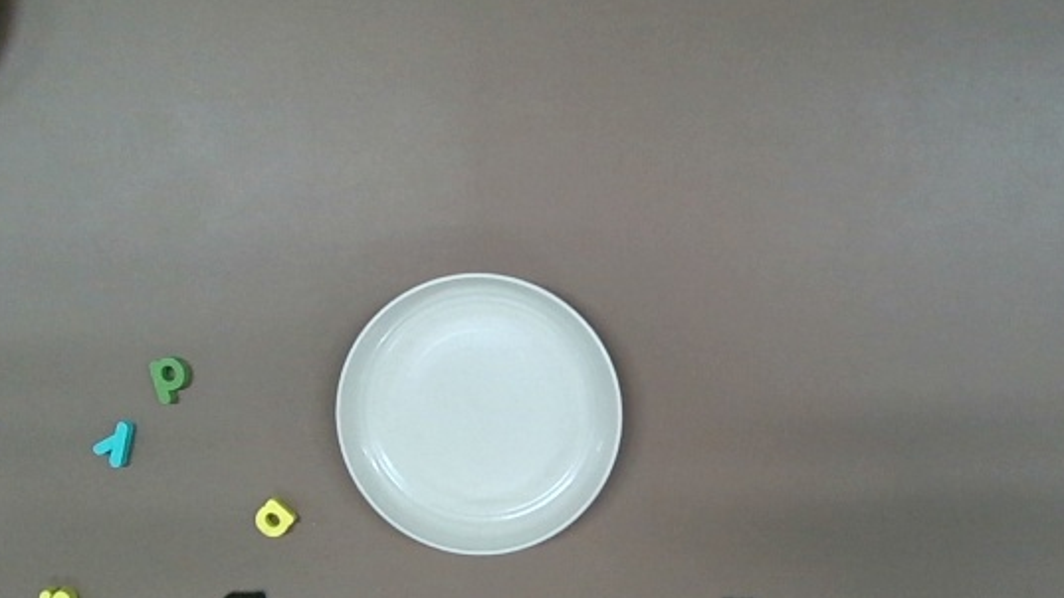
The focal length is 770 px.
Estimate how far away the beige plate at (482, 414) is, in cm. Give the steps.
Real size ≈ 19.9 cm
Edges: (335, 414), (623, 414)
Apparent size = 623 − 335 = 288 px
Depth = focal length × real size / apparent size = 770 × 19.9 / 288 = 53.2 cm
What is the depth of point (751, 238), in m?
0.537
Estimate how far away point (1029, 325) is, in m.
0.536
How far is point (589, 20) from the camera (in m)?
0.528
